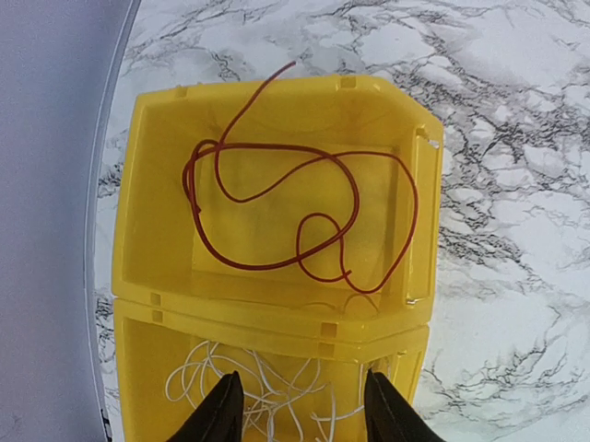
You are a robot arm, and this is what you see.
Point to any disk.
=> The camera can't see the disk from here.
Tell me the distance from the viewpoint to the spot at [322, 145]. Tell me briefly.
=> Roughly 0.204 m from the viewpoint.
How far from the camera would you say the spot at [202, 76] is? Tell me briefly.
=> Somewhere near 0.235 m.
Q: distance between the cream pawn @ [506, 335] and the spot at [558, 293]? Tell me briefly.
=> This image doesn't seem to have a cream pawn in it.
